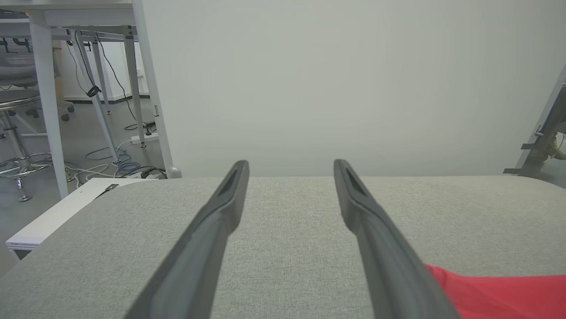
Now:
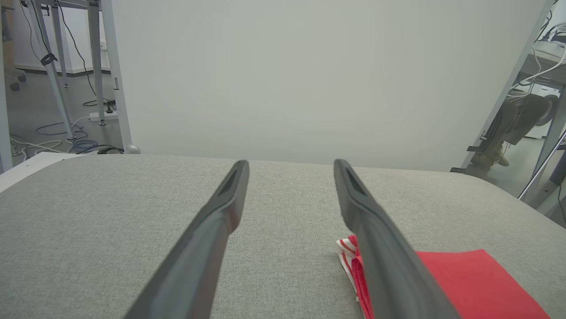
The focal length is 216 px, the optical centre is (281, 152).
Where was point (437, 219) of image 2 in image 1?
[504, 234]
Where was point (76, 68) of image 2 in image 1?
[116, 95]
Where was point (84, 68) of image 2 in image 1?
[123, 95]
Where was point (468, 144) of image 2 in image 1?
[521, 141]
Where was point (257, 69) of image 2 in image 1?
[288, 84]
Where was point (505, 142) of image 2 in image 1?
[559, 133]
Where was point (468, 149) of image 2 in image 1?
[523, 147]
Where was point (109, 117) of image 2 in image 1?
[149, 139]
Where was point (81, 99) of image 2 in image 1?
[122, 123]
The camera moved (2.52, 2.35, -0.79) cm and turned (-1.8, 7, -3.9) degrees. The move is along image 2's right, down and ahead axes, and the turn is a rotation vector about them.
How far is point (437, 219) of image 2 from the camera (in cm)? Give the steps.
Same point in image 1: (504, 234)
Lens distortion: too large to triangulate
Depth ≈ 36.7 cm
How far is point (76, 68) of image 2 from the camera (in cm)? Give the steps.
Same point in image 1: (116, 95)
Lens distortion: too large to triangulate
Depth ≈ 223.5 cm
